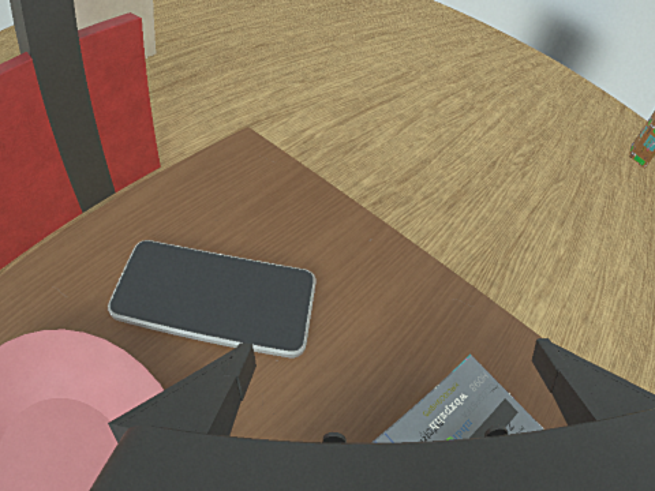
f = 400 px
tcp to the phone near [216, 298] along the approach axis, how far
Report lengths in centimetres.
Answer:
approximately 12.8 centimetres
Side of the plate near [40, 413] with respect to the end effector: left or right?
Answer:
left
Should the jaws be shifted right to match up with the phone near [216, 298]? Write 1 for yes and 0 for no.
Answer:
0
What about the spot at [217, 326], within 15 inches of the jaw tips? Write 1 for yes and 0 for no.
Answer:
1
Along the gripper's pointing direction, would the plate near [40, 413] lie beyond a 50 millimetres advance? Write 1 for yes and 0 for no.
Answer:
0
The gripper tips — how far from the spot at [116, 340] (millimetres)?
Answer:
approximately 213 millimetres
